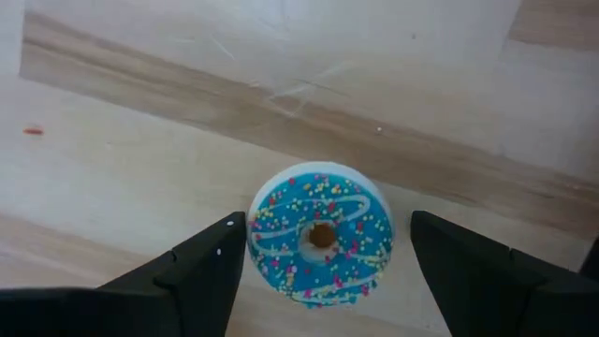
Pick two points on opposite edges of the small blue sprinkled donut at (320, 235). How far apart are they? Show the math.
Real span: about 4.5 cm
Edges: (255, 200), (384, 265)
Apparent span = sqrt((384 - 255)^2 + (265 - 200)^2) = 144 px
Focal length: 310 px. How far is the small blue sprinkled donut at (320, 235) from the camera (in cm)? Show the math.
Depth = focal length * real span / apparent span = 310 * 4.5 / 144 = 9.7 cm
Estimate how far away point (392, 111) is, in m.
0.10
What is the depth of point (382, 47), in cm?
10.0
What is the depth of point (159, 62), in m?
0.10
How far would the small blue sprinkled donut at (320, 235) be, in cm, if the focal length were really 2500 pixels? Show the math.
Depth = focal length * real span / apparent span = 2500 * 4.5 / 144 = 78.1 cm
